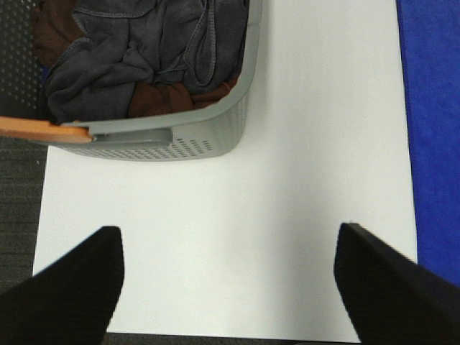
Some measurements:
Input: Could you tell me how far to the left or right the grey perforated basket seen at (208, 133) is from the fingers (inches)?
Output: 0.6 inches left
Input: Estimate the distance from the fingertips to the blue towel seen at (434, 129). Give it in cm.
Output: 38.8 centimeters
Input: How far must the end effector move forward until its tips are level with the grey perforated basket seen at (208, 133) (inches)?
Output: 7.1 inches
